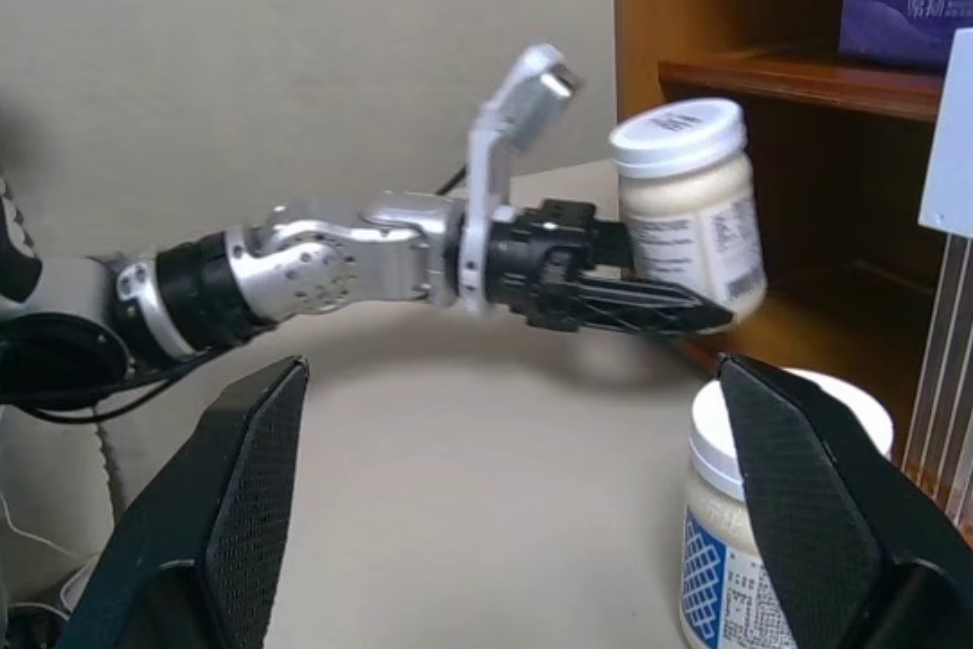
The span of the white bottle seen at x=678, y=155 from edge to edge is 5 cm.
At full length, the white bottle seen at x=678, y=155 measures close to 9 cm.
